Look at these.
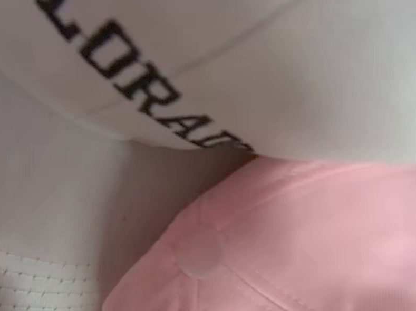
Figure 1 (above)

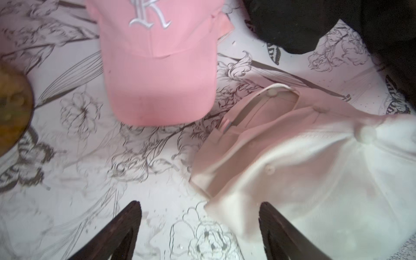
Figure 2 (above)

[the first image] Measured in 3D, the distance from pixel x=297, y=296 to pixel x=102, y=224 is 0.077 meters.
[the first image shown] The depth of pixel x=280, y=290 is 0.118 meters.
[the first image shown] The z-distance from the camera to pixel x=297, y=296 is 0.120 meters.
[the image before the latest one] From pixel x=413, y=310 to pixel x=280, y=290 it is 0.057 meters.
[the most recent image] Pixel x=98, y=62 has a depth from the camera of 0.222 meters.
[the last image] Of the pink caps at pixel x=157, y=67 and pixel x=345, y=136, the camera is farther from the pink caps at pixel x=157, y=67.
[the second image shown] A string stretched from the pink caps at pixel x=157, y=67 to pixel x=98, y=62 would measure 0.118 meters.
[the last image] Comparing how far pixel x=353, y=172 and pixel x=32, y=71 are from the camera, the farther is pixel x=32, y=71.
